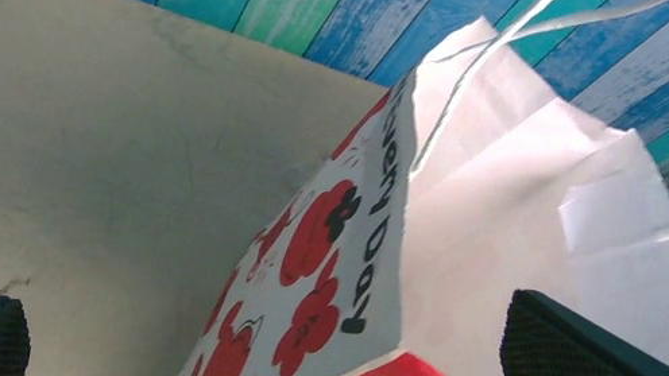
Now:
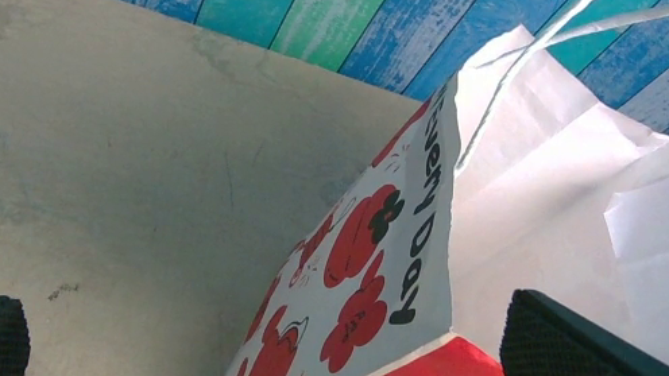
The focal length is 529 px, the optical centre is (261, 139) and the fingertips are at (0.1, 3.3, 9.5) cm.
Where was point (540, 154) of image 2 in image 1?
[498, 147]
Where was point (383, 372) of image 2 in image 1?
out of view
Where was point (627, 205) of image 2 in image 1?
[581, 199]
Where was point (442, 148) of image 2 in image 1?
[399, 148]
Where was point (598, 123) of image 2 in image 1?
[555, 117]
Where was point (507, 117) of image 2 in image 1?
[468, 111]
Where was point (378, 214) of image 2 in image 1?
[335, 211]
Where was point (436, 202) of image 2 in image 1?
[390, 205]
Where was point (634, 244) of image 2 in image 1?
[586, 238]
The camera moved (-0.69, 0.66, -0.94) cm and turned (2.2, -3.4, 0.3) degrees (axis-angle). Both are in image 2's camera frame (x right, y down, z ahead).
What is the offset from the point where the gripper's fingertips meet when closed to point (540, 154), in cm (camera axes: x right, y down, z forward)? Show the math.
Same point in image 1: (498, 147)
Lens distortion: small
Without the rotation = (498, 147) rotated by (-2.2, 3.4, -0.3) degrees = (537, 167)
Parallax in y = 167 − 154 = 13 px
Pixels from centre = 167 − 139 = 28 px
Depth = (focal length × move down − pixels from centre × move ahead) / parallax = (529 × 0.66 − 28 × (-0.94)) / 13 = (349.14 − (-26.32)) / 13 = 375.46 / 13 = 28.9 cm
Right of the camera = (x − centre x) × depth / focal length = (540 − 261) × 28.9 / 529 = 15.2 cm
Down from the camera = (y − centre y) × depth / focal length = (154 − 139) × 28.9 / 529 = 0.8 cm
From the fingertips = (right, down, depth) − fingertips = (15.2, 0.8, 28.9) − (0.1, 3.3, 9.5) = (15.1, -2.5, 19.4) cm
Would the fingertips close on that exact spot? no
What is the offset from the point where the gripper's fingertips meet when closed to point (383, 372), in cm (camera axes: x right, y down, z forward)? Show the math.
Same point in image 1: out of view, so can't triangulate
Depth ≈ 15.3 cm
Right of the camera = (x − centre x) × depth / focal length = (383 − 261) × 15.3 / 529 = 3.5 cm
Down from the camera = (y − centre y) × depth / focal length = (372 − 139) × 15.3 / 529 = 6.7 cm
From the fingertips = (right, down, depth) − fingertips = (3.5, 6.7, 15.3) − (0.1, 3.3, 9.5) = (3.4, 3.4, 5.8) cm
Would the fingertips close on that exact spot? no
